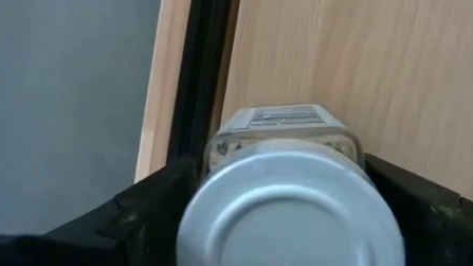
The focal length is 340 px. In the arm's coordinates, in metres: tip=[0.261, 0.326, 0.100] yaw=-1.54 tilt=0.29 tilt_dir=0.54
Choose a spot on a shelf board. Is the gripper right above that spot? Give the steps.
Shelf board: pixel (412, 21)
Where the gripper would land: (276, 169)
Gap right in the image ≈ 0.059 m
Gap up in the image ≈ 0.054 m
Image right, in the arm's axes = (cos(yaw), sin(yaw)) = (cos(-1.54), sin(-1.54)) = (0.031, -1.000)
Image up, in the arm's axes = (-sin(yaw), cos(yaw)) = (1.000, 0.031)
Move = gap right * image right + gap up * image up = 0.059 * (0.031, -1.000) + 0.054 * (1.000, 0.031) = (0.056, -0.057) m
Target = tip + move = (0.261, 0.326) + (0.056, -0.057) = (0.317, 0.269) m
Length of the move = sqrt(0.056^2 + (-0.057)^2) = 0.080 m
Lined up (within 0.02 m)? 0.080 >= 0.02, so no
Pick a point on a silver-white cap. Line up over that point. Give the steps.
Silver-white cap: pixel (290, 223)
Where the gripper would land: (276, 169)
Gap right in the image ≈ 0.005 m
Gap up in the image ≈ 0.002 m
Image right, in the arm's axes = (cos(yaw), sin(yaw)) = (cos(-1.54), sin(-1.54)) = (0.031, -1.000)
Image up, in the arm's axes = (-sin(yaw), cos(yaw)) = (1.000, 0.031)
Move = gap right * image right + gap up * image up = 0.005 * (0.031, -1.000) + 0.002 * (1.000, 0.031) = (0.002, -0.005) m
Target = tip + move = (0.261, 0.326) + (0.002, -0.005) = (0.263, 0.321) m
Length of the move = sqrt(0.002^2 + (-0.005)^2) = 0.005 m
Lined up before the move (within 0.02 m)? 0.005 < 0.02, so yes
